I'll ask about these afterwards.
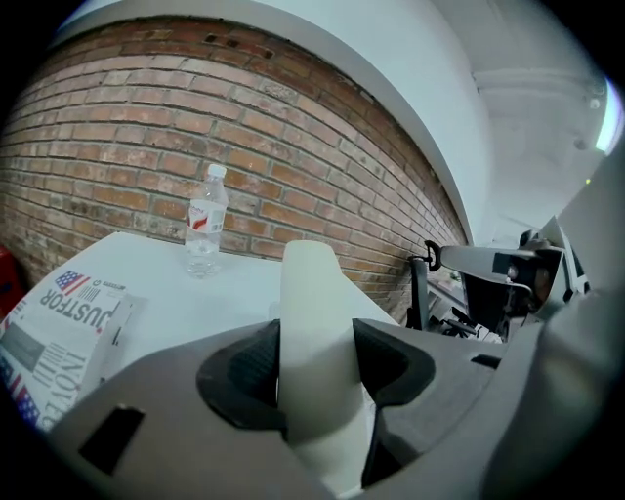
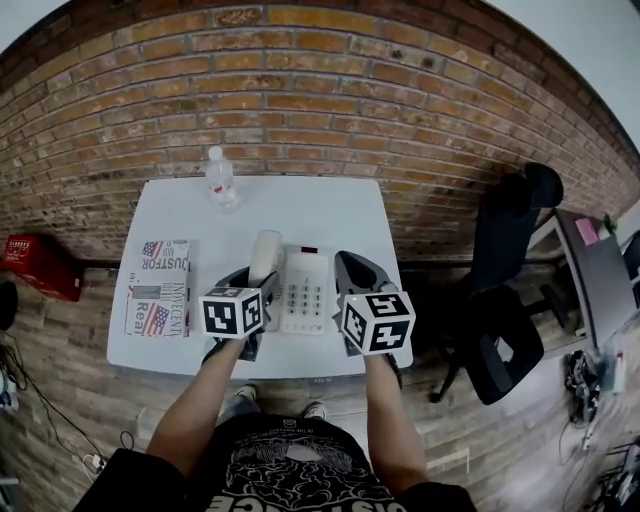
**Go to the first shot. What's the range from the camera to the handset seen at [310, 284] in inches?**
around 3.7 in

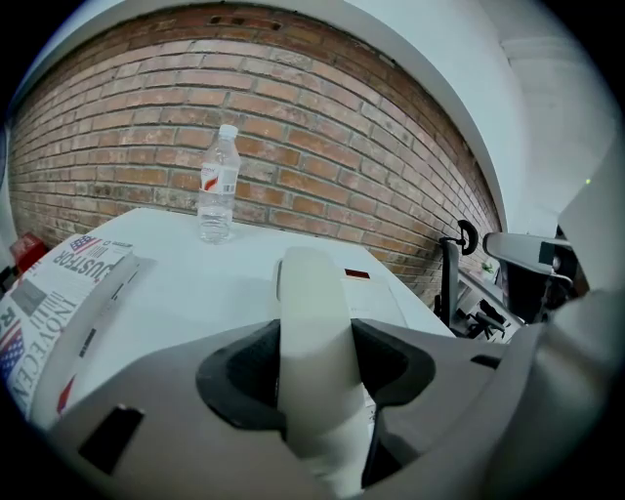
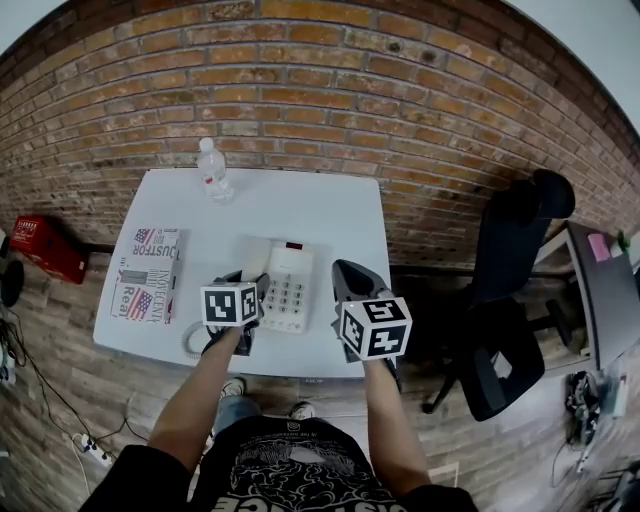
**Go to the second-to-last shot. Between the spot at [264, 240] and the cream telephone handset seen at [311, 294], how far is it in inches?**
around 12.1 in

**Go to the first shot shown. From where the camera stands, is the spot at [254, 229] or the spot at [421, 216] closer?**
the spot at [254, 229]

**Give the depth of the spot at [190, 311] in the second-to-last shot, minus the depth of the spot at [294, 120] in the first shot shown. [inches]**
-8.3 in

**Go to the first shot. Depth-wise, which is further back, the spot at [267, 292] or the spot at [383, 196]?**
the spot at [383, 196]

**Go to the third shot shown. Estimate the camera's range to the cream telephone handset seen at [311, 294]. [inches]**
around 3.5 in

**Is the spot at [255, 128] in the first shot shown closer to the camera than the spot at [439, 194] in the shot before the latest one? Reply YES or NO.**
YES

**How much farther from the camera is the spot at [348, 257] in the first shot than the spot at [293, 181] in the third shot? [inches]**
9.2 in

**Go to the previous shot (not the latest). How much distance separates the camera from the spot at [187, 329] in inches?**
around 4.7 in

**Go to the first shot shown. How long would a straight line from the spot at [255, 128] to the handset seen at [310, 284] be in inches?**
around 17.6 in

